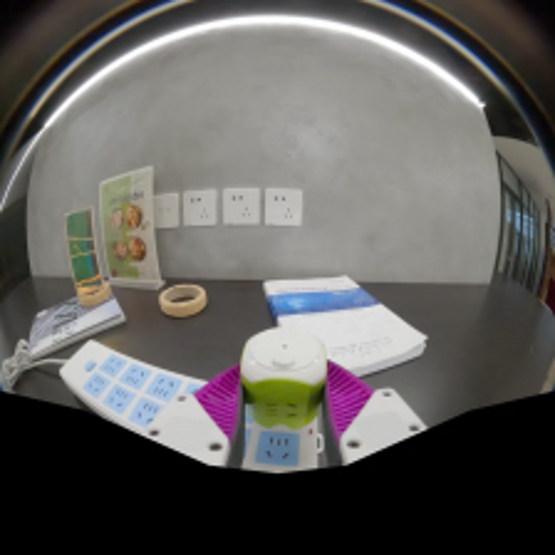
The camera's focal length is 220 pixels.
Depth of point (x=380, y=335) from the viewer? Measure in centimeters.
30.8
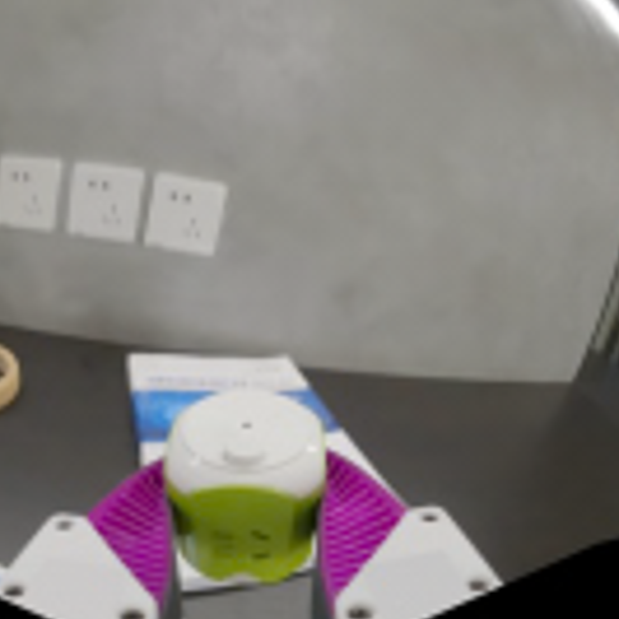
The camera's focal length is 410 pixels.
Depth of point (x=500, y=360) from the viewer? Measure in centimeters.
72.8
